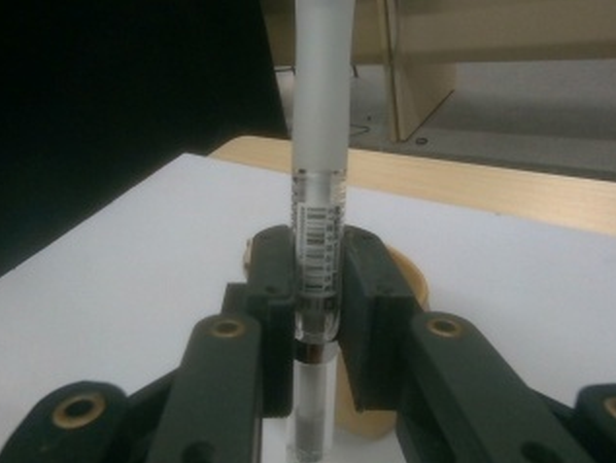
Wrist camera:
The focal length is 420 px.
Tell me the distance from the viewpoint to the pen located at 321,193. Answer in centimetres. 8.6 cm
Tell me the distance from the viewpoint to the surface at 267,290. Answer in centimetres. 7.7 cm
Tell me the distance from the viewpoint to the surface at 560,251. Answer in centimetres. 29.6 cm
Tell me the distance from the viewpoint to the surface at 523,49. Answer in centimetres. 145.7 cm
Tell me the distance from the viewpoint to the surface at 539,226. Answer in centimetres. 31.9 cm
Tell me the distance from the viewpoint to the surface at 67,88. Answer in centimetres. 87.7 cm
